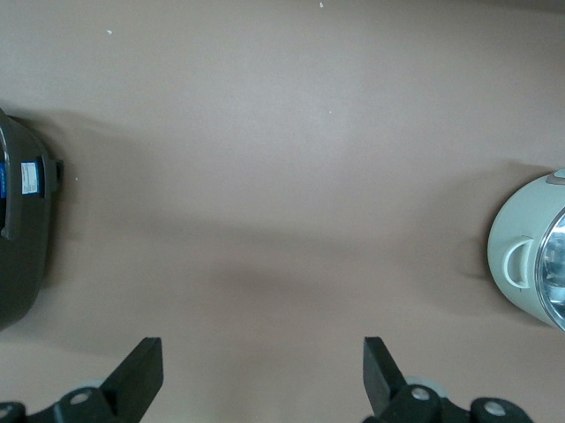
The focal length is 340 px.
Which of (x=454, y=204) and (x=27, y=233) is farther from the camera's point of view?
(x=454, y=204)

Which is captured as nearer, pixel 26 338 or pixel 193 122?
pixel 193 122

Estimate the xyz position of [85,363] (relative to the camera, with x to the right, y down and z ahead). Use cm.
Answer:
(-37.1, 27.5, 62.8)

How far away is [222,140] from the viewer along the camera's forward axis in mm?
563

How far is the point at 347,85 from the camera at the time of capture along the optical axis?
0.548 metres

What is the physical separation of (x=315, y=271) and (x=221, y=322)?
19.3 centimetres

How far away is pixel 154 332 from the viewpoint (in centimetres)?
61.7

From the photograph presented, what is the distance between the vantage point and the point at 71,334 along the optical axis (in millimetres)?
619

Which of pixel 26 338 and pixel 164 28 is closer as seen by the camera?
pixel 164 28

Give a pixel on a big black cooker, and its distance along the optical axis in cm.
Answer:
[22, 239], 48.5 cm

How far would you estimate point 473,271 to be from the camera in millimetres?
597

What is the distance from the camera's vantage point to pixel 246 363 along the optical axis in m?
0.626

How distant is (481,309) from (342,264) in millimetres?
265

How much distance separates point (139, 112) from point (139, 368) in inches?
20.41

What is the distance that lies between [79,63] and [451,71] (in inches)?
23.51

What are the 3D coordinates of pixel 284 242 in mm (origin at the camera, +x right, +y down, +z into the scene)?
(-1, 47, 590)

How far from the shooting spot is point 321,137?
0.562m

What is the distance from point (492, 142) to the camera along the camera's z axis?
0.561m
